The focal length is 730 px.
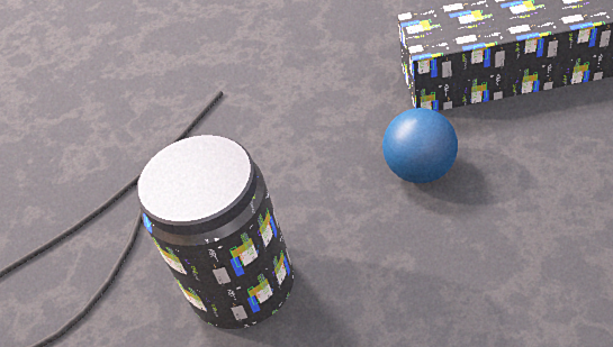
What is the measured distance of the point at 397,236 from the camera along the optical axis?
2.031 feet

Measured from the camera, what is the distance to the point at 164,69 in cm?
82.3

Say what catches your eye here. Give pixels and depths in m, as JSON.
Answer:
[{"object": "jar", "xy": [216, 230], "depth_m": 0.494}, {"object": "box", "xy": [513, 43], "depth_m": 0.657}, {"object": "ball", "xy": [420, 145], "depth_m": 0.606}]

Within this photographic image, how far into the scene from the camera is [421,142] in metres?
0.606

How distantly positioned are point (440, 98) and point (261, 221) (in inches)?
10.43

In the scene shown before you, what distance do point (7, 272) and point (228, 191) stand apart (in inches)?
11.02

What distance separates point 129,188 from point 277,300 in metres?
0.212

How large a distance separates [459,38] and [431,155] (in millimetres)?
132

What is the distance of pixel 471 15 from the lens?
0.690 m

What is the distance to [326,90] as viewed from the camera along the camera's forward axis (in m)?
0.757

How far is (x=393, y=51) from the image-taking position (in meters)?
0.782

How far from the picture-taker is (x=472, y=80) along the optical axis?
2.249ft

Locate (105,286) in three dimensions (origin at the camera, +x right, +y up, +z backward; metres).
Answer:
(-0.170, -0.097, -0.631)

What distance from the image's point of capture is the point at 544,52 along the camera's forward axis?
0.669 metres

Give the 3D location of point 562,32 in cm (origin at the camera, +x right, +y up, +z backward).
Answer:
(23.5, 13.0, -65.4)
